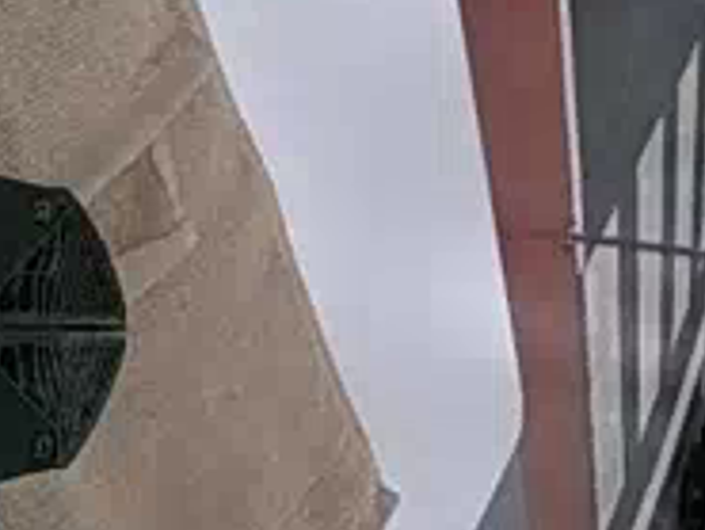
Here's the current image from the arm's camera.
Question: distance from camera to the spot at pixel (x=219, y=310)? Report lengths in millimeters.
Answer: 327 millimeters

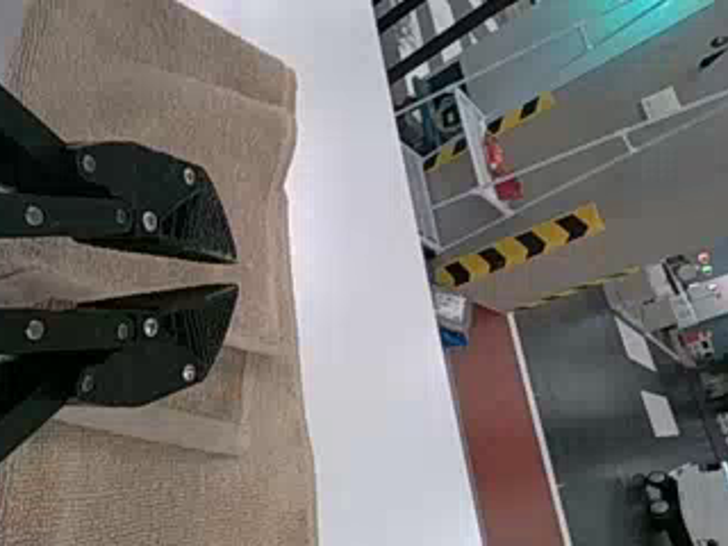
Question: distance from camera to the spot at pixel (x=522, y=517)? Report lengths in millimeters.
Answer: 2335 millimeters

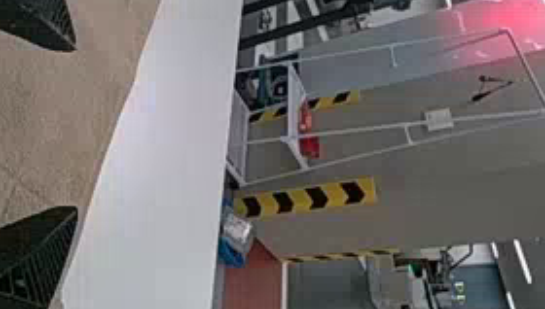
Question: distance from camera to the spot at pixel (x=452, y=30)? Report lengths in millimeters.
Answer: 2568 millimeters

